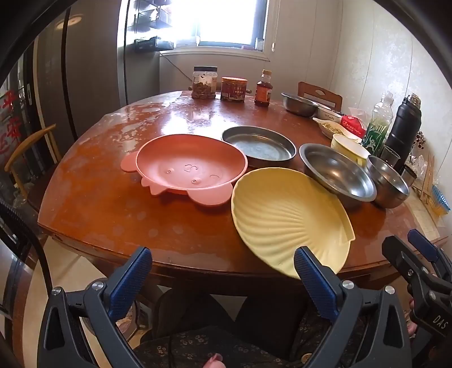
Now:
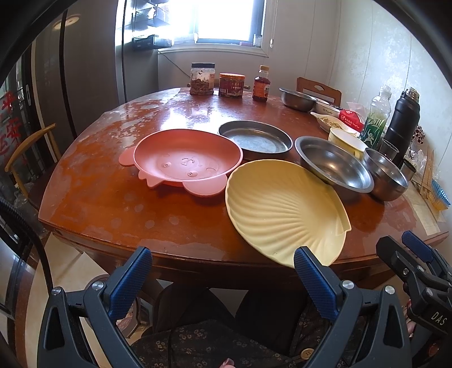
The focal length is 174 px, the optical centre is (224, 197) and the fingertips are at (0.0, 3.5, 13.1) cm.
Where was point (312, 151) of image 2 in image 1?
[316, 158]
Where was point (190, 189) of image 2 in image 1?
[195, 198]
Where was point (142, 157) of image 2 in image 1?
[144, 163]
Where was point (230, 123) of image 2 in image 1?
[233, 129]
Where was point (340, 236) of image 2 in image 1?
[344, 246]
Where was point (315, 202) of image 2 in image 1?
[319, 211]
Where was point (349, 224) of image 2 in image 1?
[353, 233]
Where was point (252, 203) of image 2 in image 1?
[257, 212]
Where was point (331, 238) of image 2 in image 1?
[335, 248]
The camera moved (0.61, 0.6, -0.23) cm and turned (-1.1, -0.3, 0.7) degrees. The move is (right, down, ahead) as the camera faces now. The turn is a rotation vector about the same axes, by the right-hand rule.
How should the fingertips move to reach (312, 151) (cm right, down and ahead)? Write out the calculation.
Same point in image 1: (316, 158)
Lens distortion: too large to triangulate
Depth ≈ 27.3 cm
Right of the camera ≈ 15.7 cm
Down from the camera ≈ -8.2 cm
From the fingertips = (right, down, depth) − fingertips = (15.7, -8.2, 27.3) − (0.0, 3.5, 13.1) = (15.7, -11.7, 14.2) cm
Between the fingers? no
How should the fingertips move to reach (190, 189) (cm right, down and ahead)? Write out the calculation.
Same point in image 1: (195, 198)
Lens distortion: small
Corrected for the turn = (195, 198) rotated by (1.1, 0.3, -0.7) degrees = (196, 195)
Parallax in x = 196 − 190 = 6 px, too small to triangulate
Depth ≈ 17.0 cm
Right of the camera = (x − centre x) × depth ÷ focal length = (190 − 224) × 17.0 ÷ 174 = -3.3 cm
Down from the camera = (y − centre y) × depth ÷ focal length = (189 − 197) × 17.0 ÷ 174 = -0.8 cm
From the fingertips = (right, down, depth) − fingertips = (-3.3, -0.8, 17.0) − (0.0, 3.5, 13.1) = (-3.3, -4.3, 3.9) cm
Between the fingers? no
